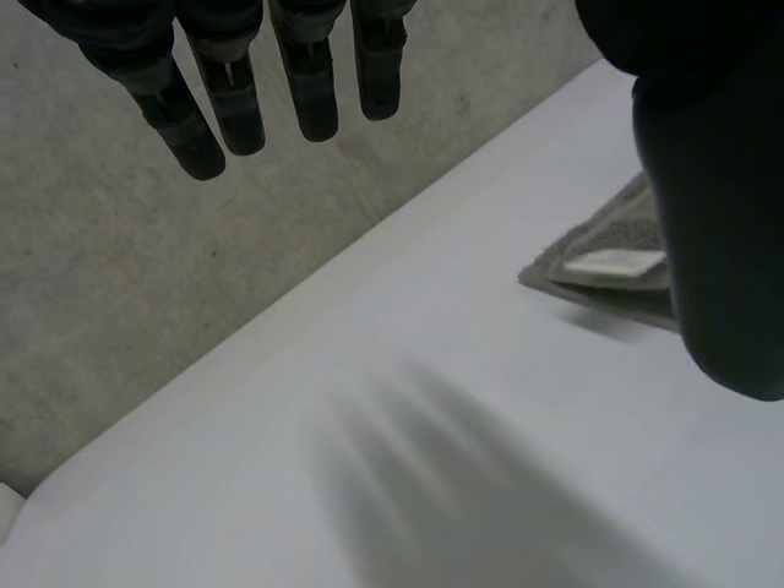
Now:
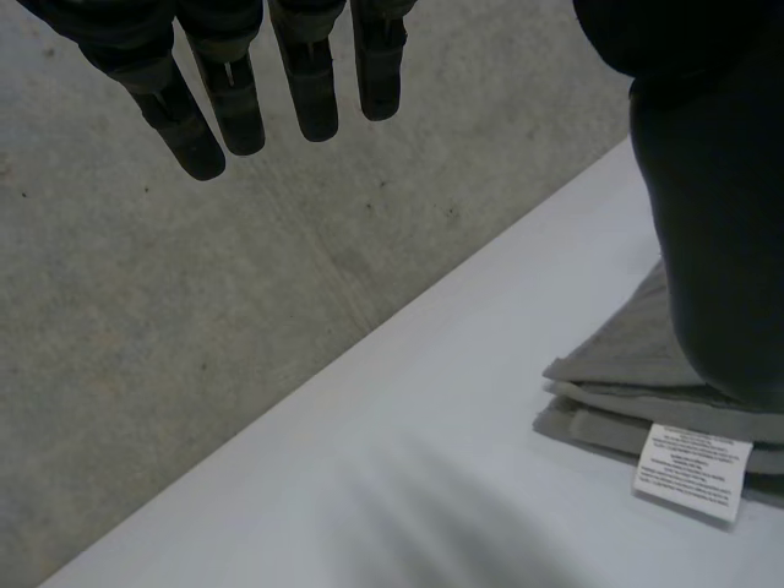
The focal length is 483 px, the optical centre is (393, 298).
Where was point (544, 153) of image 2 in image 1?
[560, 37]
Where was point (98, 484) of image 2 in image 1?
[120, 364]
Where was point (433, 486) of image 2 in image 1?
[451, 336]
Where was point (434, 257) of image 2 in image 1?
[443, 147]
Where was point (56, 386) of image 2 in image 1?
[71, 269]
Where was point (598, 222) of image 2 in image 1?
[616, 102]
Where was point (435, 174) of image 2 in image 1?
[446, 57]
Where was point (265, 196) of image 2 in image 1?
[269, 76]
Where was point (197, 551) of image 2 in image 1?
[223, 411]
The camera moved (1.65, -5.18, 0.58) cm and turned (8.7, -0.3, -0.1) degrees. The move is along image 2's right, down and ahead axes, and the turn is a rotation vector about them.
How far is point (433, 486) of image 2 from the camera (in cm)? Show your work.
Match in image 1: (451, 336)
Lens distortion: small
Corrected for the turn = (451, 336) rotated by (-8.7, 0.3, 0.1) degrees = (455, 411)
Shift in y = 411 - 486 = -75 px
Pixels from centre = 411 - 298 = 113 px
Depth = (focal length * move down - pixels from centre * move ahead) / shift = (483 * (-5.18) - 113 * 0.58) / (-75) = (-2501.94 - 65.54) / (-75) = -2567.48 / (-75) = 34.2 cm
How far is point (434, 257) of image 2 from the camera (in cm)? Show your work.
Match in image 1: (443, 147)
Lens distortion: small
Corrected for the turn = (443, 147) rotated by (-8.7, 0.3, 0.1) degrees = (444, 224)
Shift in y = 224 - 257 = -33 px
Pixels from centre = 224 - 298 = -74 px
Depth = (focal length * move down - pixels from centre * move ahead) / shift = (483 * (-5.18) - (-74) * 0.58) / (-33) = (-2501.94 - (-42.92)) / (-33) = -2459.02 / (-33) = 74.5 cm
